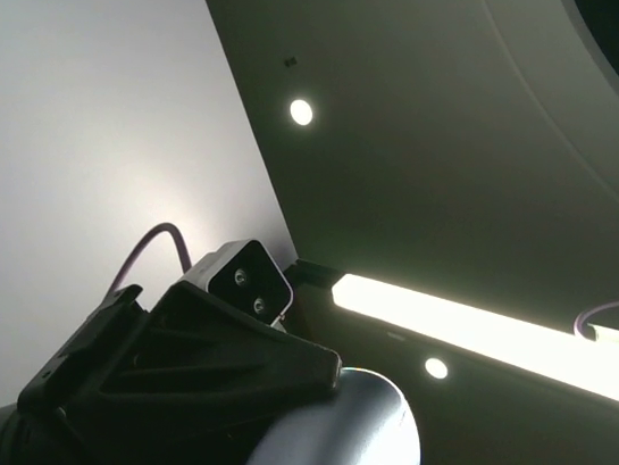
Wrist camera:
[INFO] pixel [543, 231] camera depth: 1899 mm
[INFO] pixel [318, 80] camera depth: 2164 mm
[INFO] pixel [312, 176] camera depth: 2576 mm
[INFO] pixel [91, 351] camera depth: 178 mm
[INFO] pixel [413, 337] camera depth: 679 mm
[INFO] pixel [73, 10] camera depth: 591 mm
[INFO] pixel [68, 251] camera range: 629 mm
[INFO] d(pixel [91, 351], pixel [73, 10]): 562 mm
